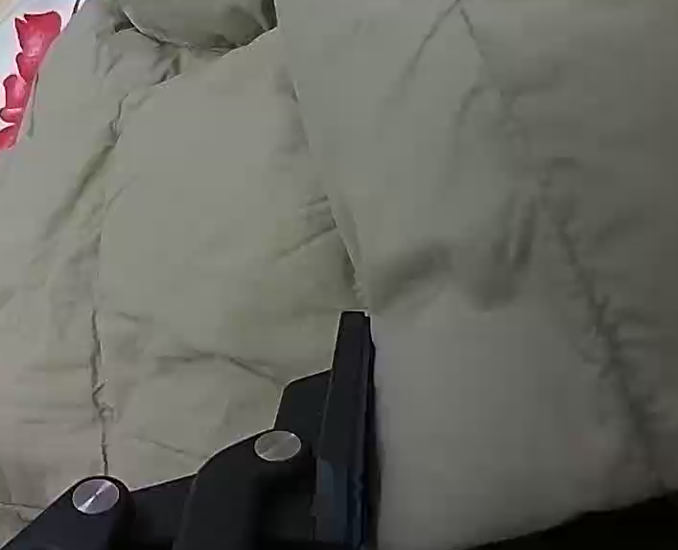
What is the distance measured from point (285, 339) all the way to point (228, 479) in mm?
65

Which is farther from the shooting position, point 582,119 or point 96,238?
point 96,238

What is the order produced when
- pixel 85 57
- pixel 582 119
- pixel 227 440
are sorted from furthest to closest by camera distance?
pixel 85 57, pixel 227 440, pixel 582 119

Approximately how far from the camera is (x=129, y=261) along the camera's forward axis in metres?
0.175

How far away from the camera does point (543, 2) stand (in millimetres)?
61

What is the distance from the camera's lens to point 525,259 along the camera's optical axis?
0.226 feet

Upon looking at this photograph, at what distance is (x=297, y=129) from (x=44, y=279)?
12.6 centimetres

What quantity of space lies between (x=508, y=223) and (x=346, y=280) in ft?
0.214

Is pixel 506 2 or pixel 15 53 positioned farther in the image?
pixel 15 53

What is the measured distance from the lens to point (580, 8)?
0.057 metres

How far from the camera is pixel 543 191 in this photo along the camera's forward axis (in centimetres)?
6.5

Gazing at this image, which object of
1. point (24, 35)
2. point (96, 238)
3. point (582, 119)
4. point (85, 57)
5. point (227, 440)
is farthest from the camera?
point (24, 35)

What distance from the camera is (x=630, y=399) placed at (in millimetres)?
62

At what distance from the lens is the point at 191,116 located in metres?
0.167

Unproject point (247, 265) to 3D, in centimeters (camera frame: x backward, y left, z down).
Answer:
(-14.4, 2.2, -0.2)

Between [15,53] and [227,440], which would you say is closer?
[227,440]

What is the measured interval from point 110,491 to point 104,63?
7.45 inches

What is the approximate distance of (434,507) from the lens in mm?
73

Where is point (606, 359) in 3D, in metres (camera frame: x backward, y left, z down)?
(-0.064, -0.031, 0.011)

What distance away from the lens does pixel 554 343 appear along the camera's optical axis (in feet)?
0.222

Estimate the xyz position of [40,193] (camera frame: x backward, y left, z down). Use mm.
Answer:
(-212, 118, -28)

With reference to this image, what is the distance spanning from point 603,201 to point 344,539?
4.9cm
